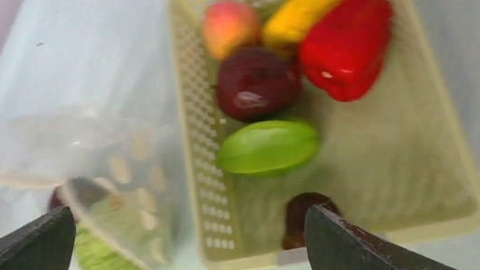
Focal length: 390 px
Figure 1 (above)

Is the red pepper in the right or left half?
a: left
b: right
b
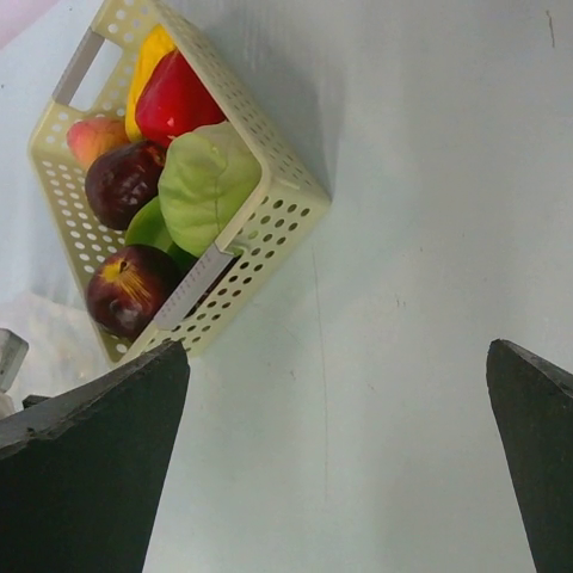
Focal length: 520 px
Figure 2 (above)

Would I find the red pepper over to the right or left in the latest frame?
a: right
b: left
b
